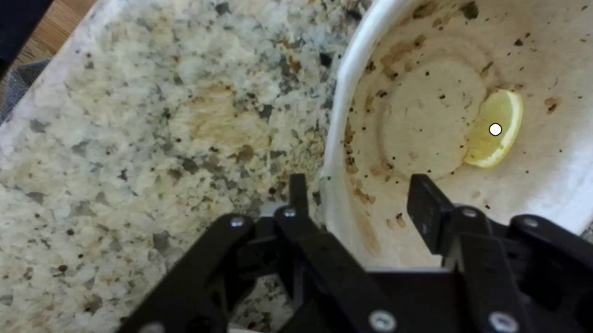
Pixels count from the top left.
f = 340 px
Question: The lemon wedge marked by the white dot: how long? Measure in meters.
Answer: 0.053 metres

